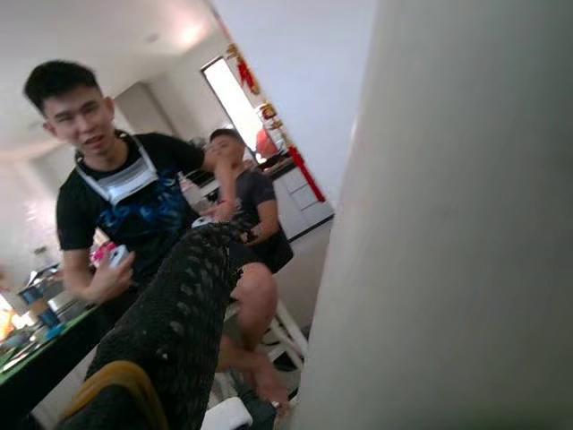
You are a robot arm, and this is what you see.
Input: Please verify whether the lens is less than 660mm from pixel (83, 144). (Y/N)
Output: N
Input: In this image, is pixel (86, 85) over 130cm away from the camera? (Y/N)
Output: N
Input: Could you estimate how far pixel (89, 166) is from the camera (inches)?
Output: 44.6
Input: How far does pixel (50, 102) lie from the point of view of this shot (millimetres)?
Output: 925
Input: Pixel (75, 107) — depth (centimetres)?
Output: 94.7
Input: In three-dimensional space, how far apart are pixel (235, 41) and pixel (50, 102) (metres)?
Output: 0.556
